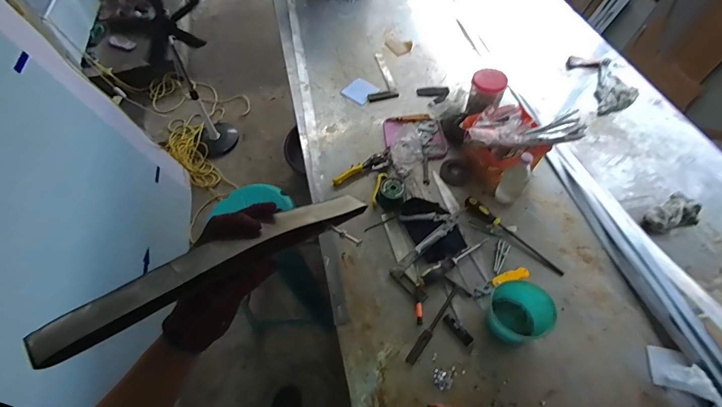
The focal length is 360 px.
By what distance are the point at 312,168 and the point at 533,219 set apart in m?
0.671

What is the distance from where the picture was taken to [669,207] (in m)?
0.938

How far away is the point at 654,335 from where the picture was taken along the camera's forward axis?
81.4cm

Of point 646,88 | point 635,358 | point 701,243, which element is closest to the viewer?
point 635,358

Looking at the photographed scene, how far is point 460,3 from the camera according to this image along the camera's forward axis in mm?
1590

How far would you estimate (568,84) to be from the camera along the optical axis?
49.75 inches

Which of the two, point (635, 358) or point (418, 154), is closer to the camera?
point (635, 358)

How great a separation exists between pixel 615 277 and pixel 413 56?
3.325 ft

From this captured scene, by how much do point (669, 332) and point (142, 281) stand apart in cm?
106.9

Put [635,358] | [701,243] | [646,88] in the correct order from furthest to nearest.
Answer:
[646,88], [701,243], [635,358]

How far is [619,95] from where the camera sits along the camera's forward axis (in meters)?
1.186

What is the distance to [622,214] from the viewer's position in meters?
0.963

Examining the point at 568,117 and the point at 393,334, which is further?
the point at 568,117

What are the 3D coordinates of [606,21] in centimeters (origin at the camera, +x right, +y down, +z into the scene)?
(139.2, -103.0, 202.1)

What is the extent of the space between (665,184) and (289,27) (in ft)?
4.920

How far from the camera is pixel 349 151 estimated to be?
3.847 ft

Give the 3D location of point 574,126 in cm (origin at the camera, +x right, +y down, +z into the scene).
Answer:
(56.7, -20.5, 95.0)

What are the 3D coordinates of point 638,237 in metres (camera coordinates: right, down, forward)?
(0.720, 0.088, 0.927)

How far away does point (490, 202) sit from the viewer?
1044 mm

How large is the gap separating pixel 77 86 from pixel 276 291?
1.128m

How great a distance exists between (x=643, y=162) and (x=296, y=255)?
4.053 feet

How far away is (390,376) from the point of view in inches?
31.52

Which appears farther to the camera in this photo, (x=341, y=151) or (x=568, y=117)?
(x=341, y=151)
